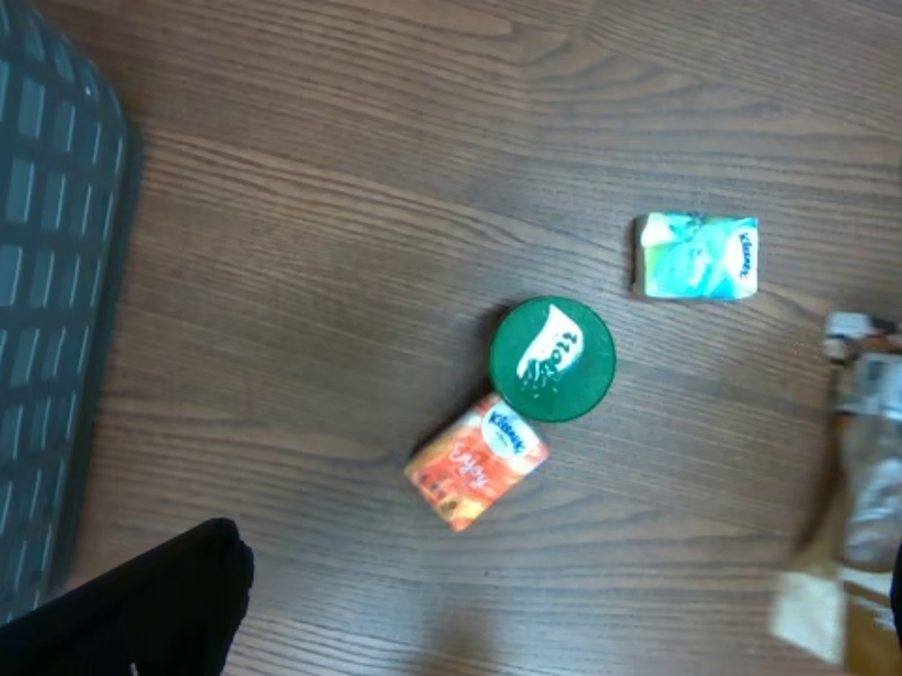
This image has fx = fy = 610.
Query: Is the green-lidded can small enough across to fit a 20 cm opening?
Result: yes
